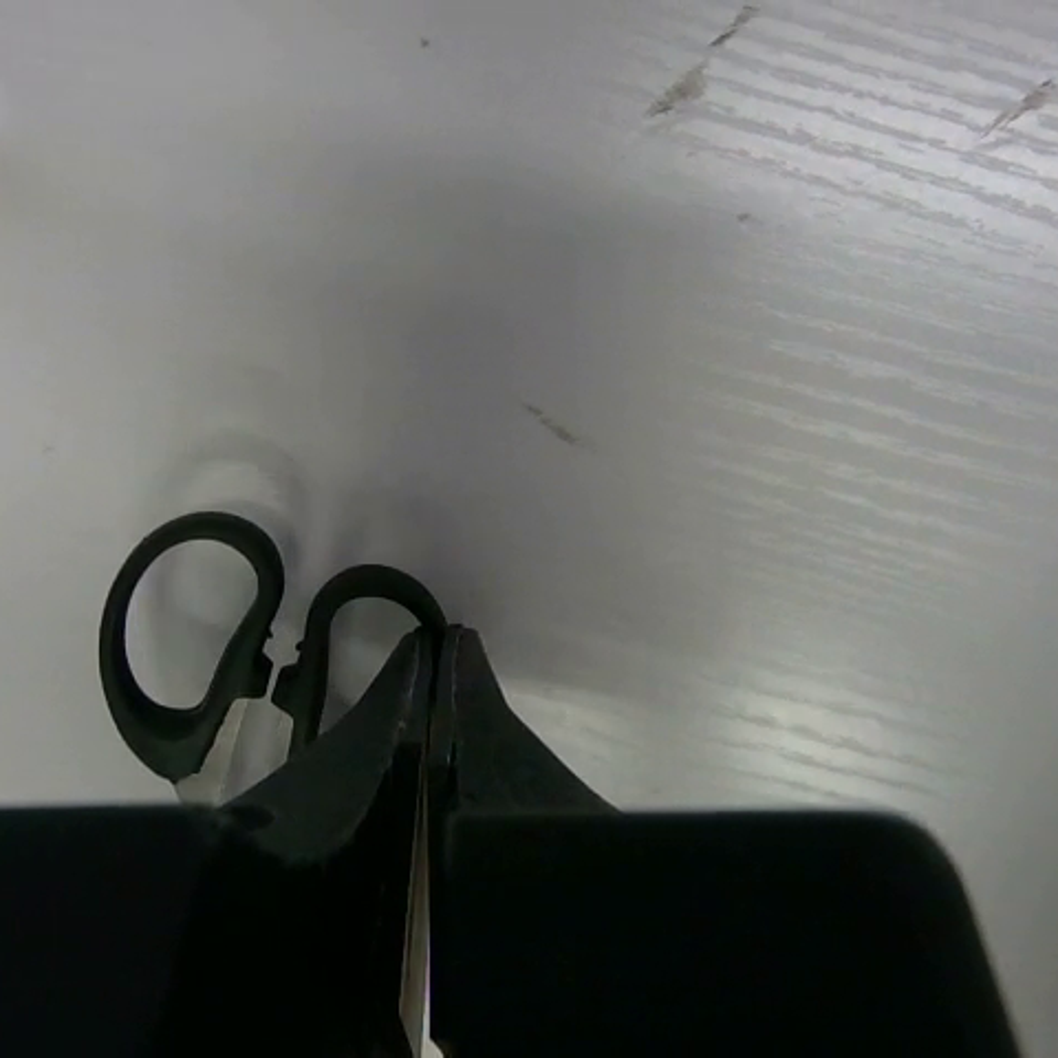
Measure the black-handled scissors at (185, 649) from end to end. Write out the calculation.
Actual size ≈ 4.9 cm
Opposite edges: (167, 778), (205, 512)
Apparent size = sqrt((205 - 167)^2 + (778 - 512)^2) = 269 px
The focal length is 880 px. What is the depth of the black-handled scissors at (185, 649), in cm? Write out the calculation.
Depth = focal length * actual size / apparent size = 880 * 4.9 / 269 = 16.0 cm
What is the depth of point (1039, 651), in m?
0.137
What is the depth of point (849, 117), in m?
0.120
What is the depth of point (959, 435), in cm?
13.0
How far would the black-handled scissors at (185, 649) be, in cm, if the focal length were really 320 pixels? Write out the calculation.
Depth = focal length * actual size / apparent size = 320 * 4.9 / 269 = 5.8 cm
